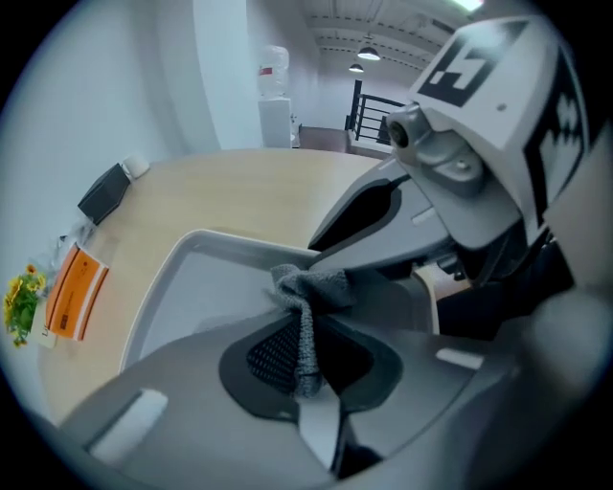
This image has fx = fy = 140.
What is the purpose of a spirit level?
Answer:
A spirit level is used to check whether a surface is perfectly horizontal or vertical.
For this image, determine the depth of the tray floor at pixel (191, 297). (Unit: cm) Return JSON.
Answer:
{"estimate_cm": 11.4}
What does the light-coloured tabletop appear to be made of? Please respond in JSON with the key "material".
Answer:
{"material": "wood or a wood-effect laminate"}
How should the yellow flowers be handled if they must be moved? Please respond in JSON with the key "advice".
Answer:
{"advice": "Grip them gently from below the blooms and avoid squeezing or crushing the petals."}
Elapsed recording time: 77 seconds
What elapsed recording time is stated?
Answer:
The stated elapsed recording time is 77 seconds.
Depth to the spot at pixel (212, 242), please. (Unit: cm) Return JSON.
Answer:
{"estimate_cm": 13.9}
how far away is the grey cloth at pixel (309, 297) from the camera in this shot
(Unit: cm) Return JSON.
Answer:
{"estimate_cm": 10.9}
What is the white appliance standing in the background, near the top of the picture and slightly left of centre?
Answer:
It is a water dispenser with a large bottle on top.
